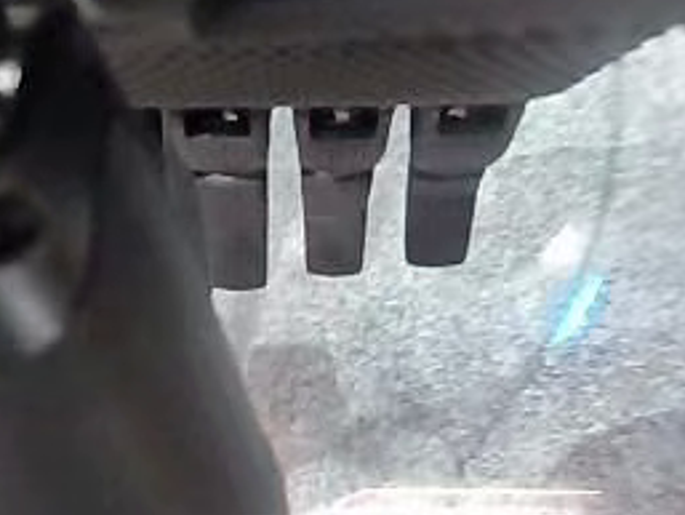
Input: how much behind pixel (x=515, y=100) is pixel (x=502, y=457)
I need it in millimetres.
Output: 566 mm.
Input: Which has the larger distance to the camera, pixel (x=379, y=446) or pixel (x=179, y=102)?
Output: Pixel (x=379, y=446).
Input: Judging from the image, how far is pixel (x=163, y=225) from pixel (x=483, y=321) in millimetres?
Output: 607 mm.
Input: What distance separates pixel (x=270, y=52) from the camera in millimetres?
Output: 70 mm.
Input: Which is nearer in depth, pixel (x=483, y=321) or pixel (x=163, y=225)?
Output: Pixel (x=163, y=225).
